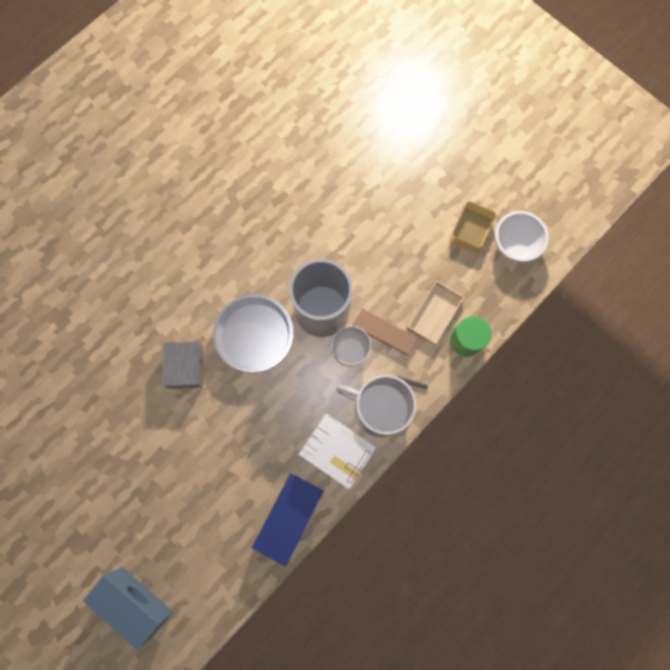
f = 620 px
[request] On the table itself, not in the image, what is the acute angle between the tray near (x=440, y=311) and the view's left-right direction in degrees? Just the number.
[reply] 58
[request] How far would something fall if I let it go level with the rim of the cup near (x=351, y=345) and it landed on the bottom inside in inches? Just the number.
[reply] 2.3
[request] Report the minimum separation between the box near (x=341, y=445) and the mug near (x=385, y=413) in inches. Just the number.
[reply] 0.6
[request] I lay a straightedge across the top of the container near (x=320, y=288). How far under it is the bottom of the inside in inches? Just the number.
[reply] 5.0
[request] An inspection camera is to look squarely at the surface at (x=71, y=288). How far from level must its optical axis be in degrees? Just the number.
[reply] 90
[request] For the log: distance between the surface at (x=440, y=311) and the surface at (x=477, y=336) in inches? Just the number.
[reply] 3.7
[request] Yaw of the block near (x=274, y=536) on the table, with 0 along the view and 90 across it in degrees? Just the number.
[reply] 26
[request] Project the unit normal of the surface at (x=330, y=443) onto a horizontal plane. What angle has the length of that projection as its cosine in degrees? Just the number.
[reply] 90
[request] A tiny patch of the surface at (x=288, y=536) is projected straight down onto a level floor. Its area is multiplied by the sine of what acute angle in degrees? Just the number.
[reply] 90
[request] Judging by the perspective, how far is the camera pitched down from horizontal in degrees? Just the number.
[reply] 78
